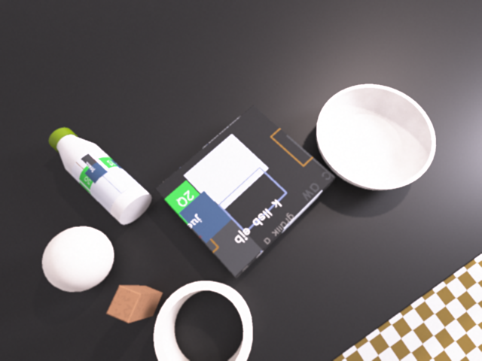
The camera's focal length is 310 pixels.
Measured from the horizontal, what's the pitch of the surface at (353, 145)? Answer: Approx. 0°
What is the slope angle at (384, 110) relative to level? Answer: Approx. 37°
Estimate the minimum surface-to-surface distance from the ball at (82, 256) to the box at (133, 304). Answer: Approx. 35 mm
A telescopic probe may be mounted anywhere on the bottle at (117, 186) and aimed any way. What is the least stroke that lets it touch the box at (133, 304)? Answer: Approx. 71 mm
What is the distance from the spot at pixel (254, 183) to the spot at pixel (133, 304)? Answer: Approx. 172 mm
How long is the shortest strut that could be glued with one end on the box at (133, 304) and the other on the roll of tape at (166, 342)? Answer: Approx. 16 mm
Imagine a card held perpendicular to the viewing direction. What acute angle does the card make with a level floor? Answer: Approx. 19°
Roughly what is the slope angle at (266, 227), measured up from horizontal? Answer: Approx. 0°
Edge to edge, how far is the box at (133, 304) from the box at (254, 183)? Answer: Approx. 70 mm
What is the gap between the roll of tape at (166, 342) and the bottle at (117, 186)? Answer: Approx. 102 mm
